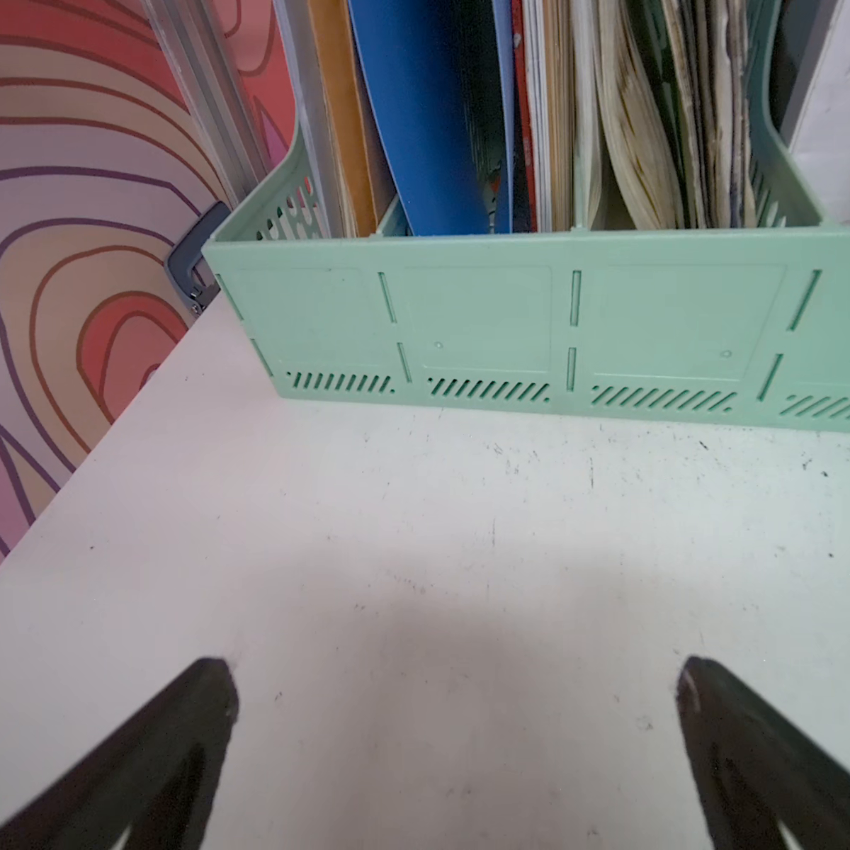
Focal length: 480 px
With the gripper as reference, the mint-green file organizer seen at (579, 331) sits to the right.
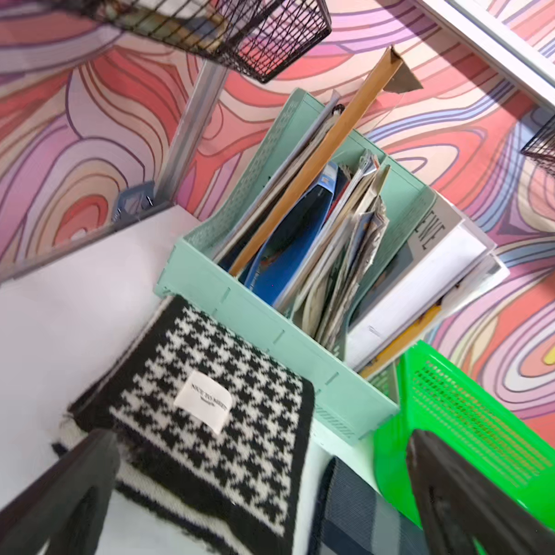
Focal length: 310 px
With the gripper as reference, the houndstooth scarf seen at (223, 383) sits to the left.
